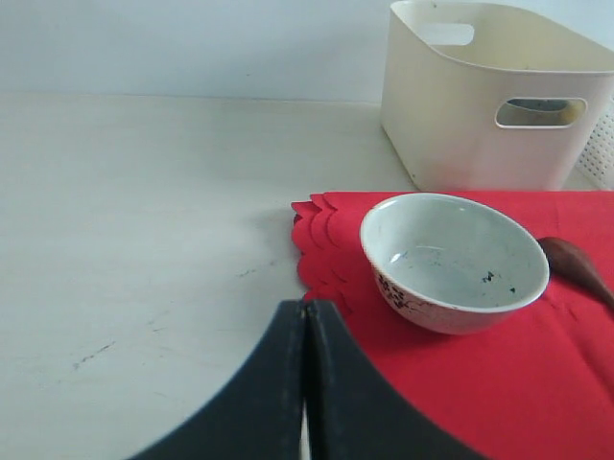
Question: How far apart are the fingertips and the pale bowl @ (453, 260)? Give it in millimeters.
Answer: 261

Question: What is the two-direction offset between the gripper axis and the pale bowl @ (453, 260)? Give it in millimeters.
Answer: right: 109, down: 90

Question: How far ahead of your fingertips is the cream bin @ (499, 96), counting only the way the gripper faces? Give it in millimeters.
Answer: 286

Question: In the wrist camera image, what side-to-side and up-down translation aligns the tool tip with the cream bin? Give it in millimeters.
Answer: right: 153, up: 23

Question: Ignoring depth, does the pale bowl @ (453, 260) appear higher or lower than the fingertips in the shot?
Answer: higher

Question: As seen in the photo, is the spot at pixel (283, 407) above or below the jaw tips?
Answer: below

